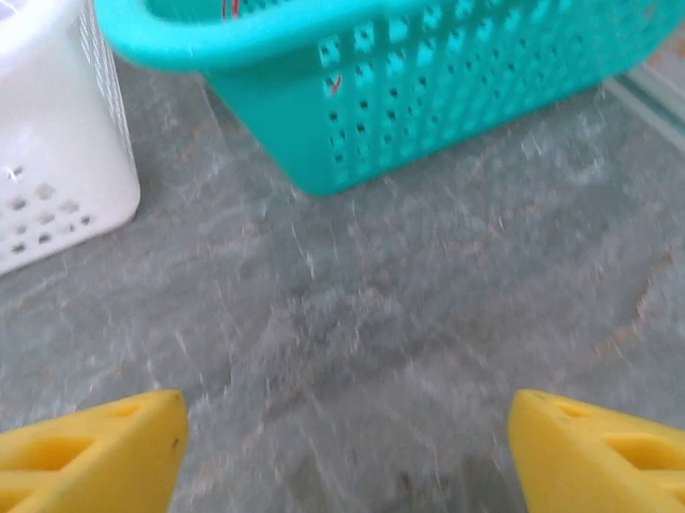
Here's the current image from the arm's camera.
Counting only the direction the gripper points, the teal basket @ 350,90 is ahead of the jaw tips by 76 millimeters.
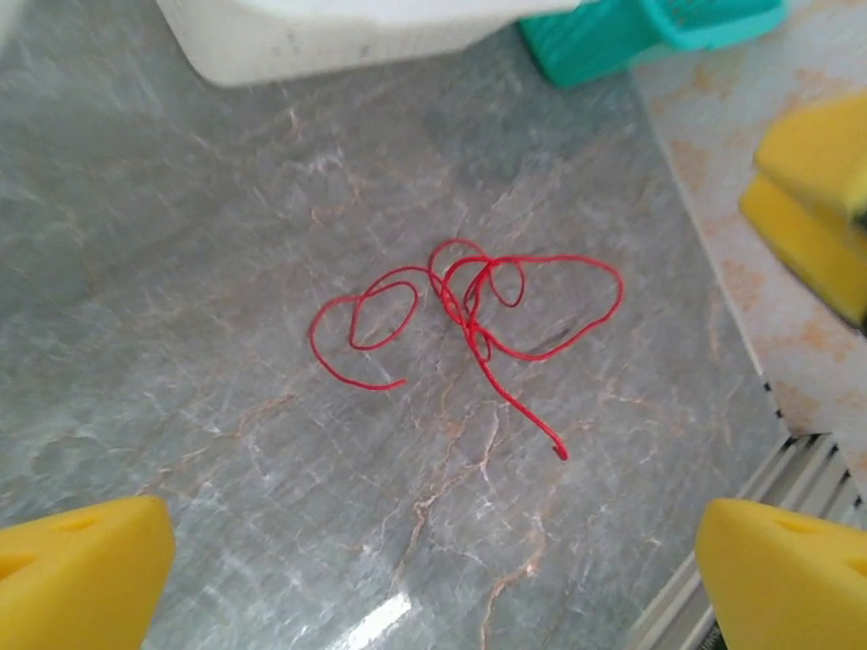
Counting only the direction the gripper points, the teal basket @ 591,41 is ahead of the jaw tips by 353 millimeters.
